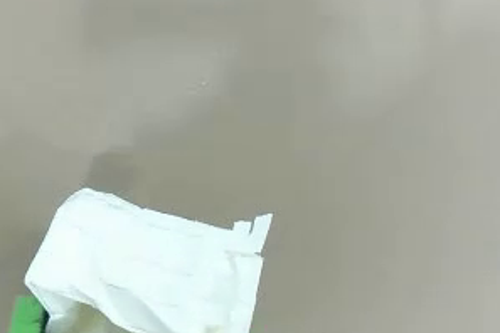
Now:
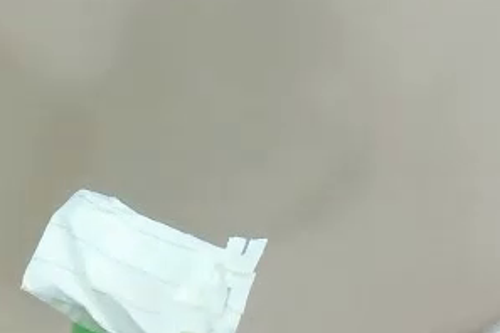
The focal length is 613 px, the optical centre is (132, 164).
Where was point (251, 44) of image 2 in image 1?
out of view
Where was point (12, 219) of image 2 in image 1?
out of view
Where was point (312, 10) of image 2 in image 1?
out of view
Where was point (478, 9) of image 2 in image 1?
out of view
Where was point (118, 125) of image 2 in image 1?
out of view
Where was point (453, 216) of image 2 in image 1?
out of view
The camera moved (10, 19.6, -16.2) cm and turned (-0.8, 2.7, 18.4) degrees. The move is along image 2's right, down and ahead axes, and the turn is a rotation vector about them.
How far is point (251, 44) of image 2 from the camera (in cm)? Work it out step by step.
Same point in image 1: out of view, so can't triangulate
Estimated depth ≈ 33.4 cm
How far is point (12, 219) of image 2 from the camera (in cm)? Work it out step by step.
Same point in image 1: out of view, so can't triangulate
Estimated depth ≈ 37.1 cm
